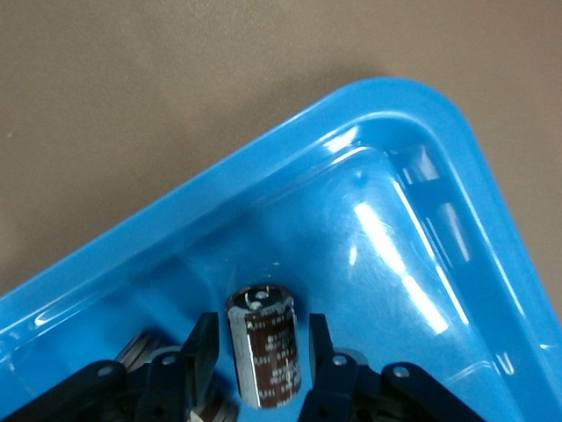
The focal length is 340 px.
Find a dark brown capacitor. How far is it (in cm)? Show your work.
Position in the image: (269, 356)
Edges: (234, 351), (296, 342)
Apparent span = √((296 − 234)² + (351 − 342)²) = 63 px
Actual span ≈ 2.8 cm
Depth = focal length × actual span / apparent span = 340 × 2.8 / 63 = 15.1 cm
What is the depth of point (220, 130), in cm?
14.9
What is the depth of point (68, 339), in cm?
16.8
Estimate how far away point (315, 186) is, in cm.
15.2
